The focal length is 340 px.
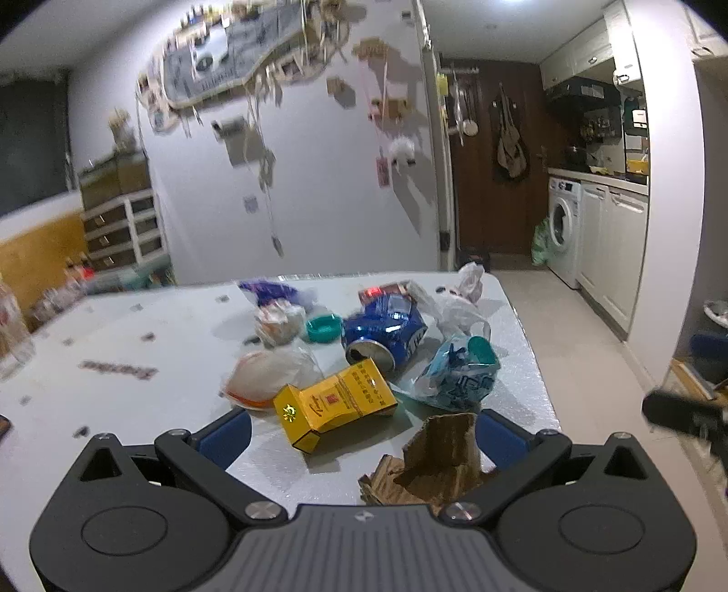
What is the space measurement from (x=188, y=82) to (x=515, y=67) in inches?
113.10

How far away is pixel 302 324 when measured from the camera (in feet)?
1.57

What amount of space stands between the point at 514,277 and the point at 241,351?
265.8 centimetres

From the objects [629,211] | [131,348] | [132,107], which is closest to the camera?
[131,348]

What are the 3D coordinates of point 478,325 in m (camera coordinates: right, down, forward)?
(0.133, -0.008, 0.377)

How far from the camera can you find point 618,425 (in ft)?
3.62

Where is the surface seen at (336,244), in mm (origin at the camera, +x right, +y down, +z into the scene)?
(-98, -316, 1193)

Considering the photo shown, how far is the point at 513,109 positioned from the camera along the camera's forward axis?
242.0 centimetres

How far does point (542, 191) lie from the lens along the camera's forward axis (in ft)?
8.93

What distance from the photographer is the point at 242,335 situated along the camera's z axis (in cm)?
50.1

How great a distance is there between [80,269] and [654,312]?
2.72m

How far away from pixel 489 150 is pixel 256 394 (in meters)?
3.17

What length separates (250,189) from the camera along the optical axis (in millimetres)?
1143

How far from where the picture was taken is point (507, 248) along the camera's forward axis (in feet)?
10.08

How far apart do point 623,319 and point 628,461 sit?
6.683ft

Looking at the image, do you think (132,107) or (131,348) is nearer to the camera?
(131,348)

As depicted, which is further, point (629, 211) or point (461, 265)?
point (461, 265)

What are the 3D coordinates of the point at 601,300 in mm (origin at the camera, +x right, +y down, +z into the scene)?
(1548, -209, 1814)

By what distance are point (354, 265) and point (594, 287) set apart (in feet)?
5.80

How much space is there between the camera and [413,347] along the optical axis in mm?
376

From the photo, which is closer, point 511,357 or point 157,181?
point 511,357

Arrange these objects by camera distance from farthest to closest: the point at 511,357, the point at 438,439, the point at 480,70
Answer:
the point at 480,70, the point at 511,357, the point at 438,439

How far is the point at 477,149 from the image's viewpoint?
8.750ft
